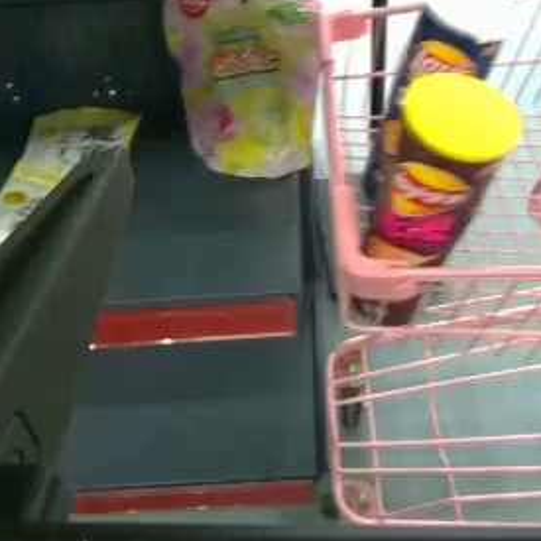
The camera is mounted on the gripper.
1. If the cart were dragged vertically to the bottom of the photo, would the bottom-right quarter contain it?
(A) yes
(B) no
A
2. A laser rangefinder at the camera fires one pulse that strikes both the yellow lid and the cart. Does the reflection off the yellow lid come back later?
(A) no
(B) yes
A
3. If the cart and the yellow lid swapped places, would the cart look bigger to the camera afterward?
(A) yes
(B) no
A
